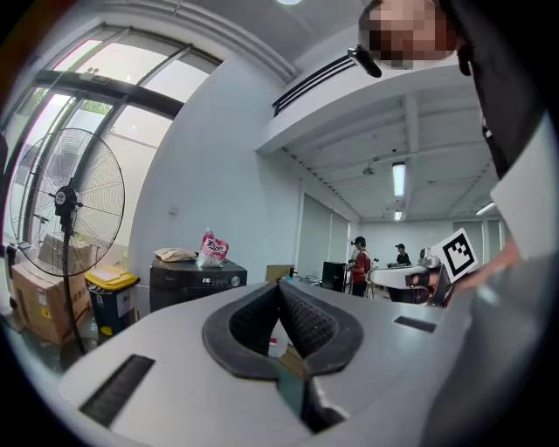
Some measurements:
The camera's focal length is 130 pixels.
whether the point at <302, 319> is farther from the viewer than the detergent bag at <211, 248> No
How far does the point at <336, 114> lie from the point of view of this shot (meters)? 1.040m
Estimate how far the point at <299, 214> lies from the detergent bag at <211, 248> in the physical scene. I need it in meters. 1.869m
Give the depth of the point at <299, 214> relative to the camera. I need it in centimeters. 244.9cm
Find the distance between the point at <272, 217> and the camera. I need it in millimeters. 2008mm
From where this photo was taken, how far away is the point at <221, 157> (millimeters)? 1454mm
